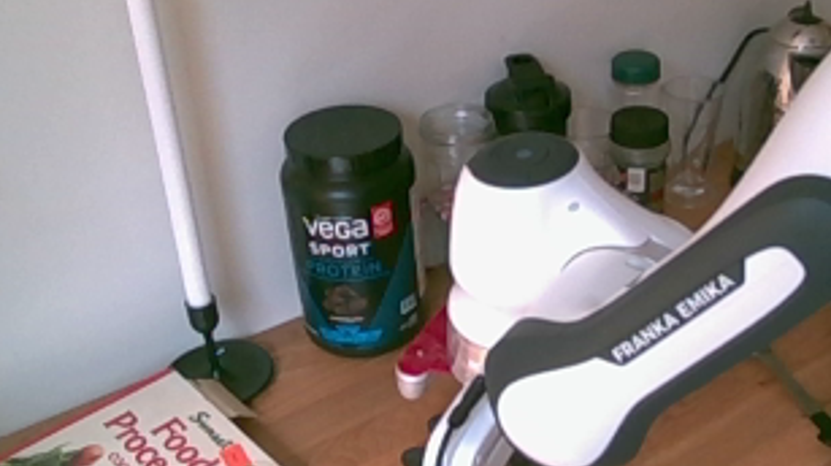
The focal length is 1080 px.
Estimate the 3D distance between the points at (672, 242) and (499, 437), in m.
0.204
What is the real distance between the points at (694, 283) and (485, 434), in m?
0.258
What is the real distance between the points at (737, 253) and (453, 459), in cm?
29.3
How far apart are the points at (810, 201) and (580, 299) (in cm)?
17.1
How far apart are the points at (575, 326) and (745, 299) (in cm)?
10.3
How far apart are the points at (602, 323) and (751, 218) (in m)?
0.103
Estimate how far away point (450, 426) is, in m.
0.702
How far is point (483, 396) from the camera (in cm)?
74.6
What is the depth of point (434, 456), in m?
0.704
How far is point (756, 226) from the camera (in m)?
0.500
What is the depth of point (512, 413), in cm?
59.8
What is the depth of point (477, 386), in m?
0.730
